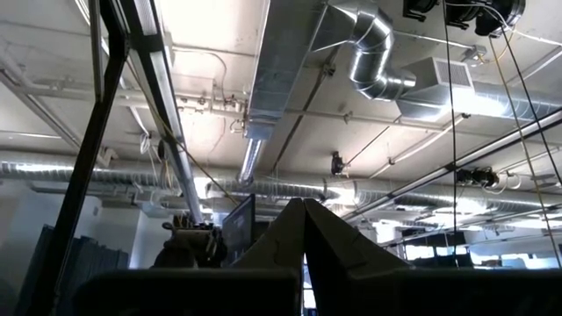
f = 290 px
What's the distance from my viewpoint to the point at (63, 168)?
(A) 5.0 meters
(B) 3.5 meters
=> (B)
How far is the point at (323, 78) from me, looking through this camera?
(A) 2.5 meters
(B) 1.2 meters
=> (A)
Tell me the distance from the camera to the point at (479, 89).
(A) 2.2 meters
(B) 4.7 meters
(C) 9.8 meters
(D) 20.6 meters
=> (A)
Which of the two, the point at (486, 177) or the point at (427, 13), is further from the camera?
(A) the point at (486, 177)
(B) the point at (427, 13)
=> (A)
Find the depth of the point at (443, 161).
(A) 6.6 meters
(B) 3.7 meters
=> (B)
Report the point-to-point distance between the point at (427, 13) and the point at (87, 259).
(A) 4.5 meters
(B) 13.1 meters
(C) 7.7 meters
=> (A)
